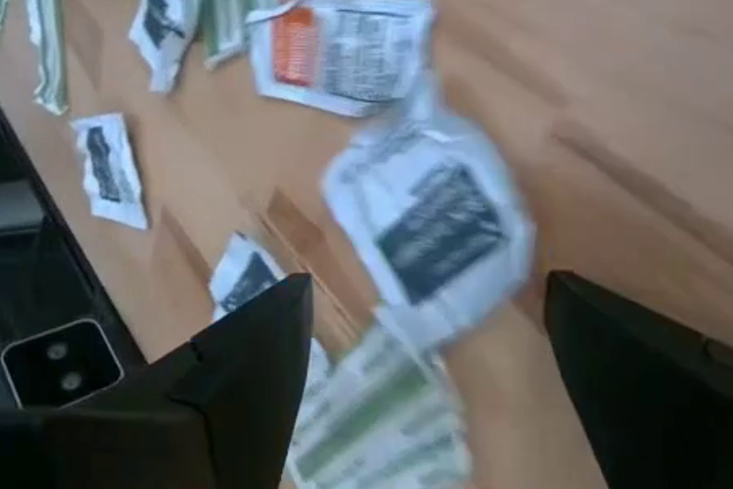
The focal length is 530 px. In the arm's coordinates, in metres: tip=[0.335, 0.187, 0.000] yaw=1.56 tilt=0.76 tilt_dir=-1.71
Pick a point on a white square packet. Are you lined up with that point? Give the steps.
White square packet: pixel (428, 226)
Spot straight below the gripper: (456, 281)
Error right in the image: about -0.007 m
Error up in the image: about 0.011 m
Image right, in the arm's axes = (cos(yaw), sin(yaw)) = (cos(1.56), sin(1.56)) = (0.011, 1.000)
Image up, in the arm's axes = (-sin(yaw), cos(yaw)) = (-1.000, 0.011)
Move = error right * image right + error up * image up = -0.007 * (0.011, 1.000) + 0.011 * (-1.000, 0.011) = (-0.011, -0.007) m
Target = tip + move = (0.335, 0.187) + (-0.011, -0.007) = (0.324, 0.180) m
Length of the move = sqrt((-0.011)^2 + (-0.007)^2) = 0.013 m
Lined up (within 0.02 m)? 0.013 < 0.02, so yes
